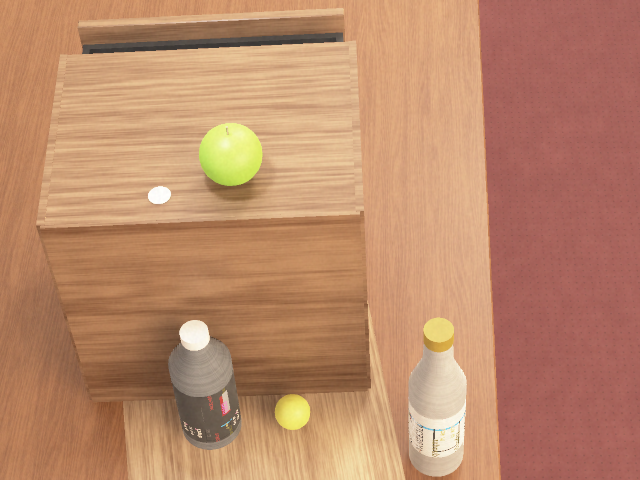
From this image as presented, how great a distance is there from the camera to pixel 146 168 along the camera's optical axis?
1488 mm

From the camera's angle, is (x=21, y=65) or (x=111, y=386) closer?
(x=111, y=386)

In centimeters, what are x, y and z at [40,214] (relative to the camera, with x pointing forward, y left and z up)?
(145.4, 27.8, 2.5)

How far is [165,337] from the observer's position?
5.208 ft

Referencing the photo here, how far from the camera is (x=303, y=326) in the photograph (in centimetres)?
157.6

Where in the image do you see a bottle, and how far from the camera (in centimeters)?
[437, 404], 149.1 centimeters

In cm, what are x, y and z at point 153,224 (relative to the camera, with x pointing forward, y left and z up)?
(144.1, 16.4, 1.5)

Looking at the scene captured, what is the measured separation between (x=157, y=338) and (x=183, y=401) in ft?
0.25

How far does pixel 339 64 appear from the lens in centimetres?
157.1

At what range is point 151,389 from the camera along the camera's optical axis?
1.67 meters

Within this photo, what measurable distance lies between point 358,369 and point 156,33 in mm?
442

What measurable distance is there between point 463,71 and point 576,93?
1008mm

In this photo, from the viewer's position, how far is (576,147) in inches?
112.53

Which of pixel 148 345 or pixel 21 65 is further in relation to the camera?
pixel 21 65

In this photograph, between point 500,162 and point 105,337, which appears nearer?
point 105,337

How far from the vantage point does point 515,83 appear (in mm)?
2979

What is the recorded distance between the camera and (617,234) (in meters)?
2.71

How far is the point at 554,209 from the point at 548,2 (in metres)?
0.58
